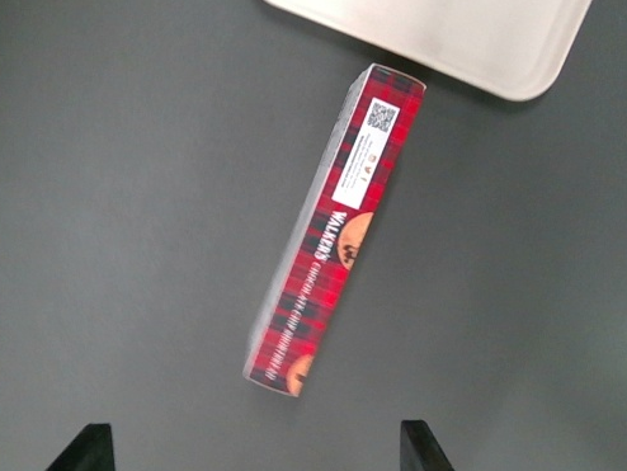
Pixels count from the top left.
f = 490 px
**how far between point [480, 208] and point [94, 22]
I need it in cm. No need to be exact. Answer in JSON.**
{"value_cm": 35}

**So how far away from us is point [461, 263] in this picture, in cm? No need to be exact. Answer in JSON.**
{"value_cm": 44}

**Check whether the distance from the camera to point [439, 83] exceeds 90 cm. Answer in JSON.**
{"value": false}

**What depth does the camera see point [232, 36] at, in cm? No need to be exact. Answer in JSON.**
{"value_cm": 39}

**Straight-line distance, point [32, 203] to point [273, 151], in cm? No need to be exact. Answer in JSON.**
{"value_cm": 20}

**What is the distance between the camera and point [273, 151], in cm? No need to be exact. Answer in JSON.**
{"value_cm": 41}

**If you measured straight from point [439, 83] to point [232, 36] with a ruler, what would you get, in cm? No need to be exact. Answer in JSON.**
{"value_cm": 17}

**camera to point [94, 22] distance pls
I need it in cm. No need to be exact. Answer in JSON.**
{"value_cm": 38}

